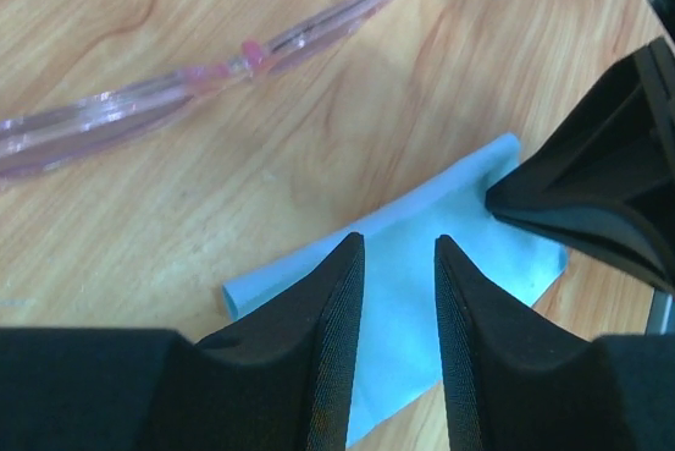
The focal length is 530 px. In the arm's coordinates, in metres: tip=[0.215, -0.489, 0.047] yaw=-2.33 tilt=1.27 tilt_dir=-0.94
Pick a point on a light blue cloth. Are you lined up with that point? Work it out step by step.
Light blue cloth: pixel (520, 259)
Spot straight below the gripper: (343, 265)
Error right in the image ≈ 0.079 m
Error up in the image ≈ 0.011 m
Image right, in the arm's axes = (cos(yaw), sin(yaw)) = (cos(-2.33), sin(-2.33)) = (-0.688, -0.725)
Image up, in the arm's axes = (-sin(yaw), cos(yaw)) = (0.725, -0.688)
Move = error right × image right + error up × image up = 0.079 × (-0.688, -0.725) + 0.011 × (0.725, -0.688) = (-0.046, -0.065) m
New position = tip + move = (0.215, -0.489) + (-0.046, -0.065) = (0.169, -0.554) m
Distance to move = √((-0.046)² + (-0.065)²) = 0.080 m
Lined up (within 0.02 m)? 0.080 ≥ 0.02, so no
